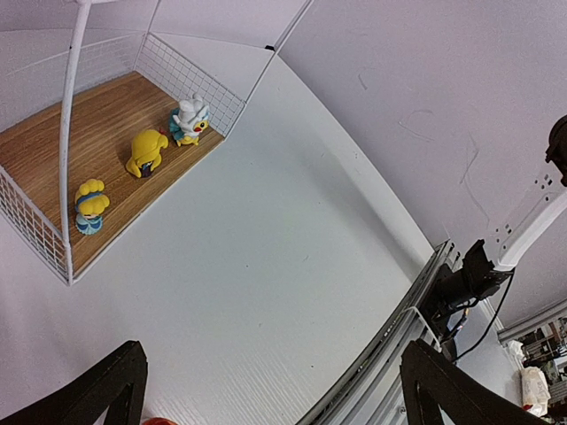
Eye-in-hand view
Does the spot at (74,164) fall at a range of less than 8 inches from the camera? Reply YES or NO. NO
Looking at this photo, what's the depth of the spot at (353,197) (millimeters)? 555 millimeters
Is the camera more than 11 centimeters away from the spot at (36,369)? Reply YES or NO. YES
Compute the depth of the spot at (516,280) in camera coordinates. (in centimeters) 56.0 centimeters
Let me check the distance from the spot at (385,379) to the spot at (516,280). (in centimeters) 50.4 centimeters
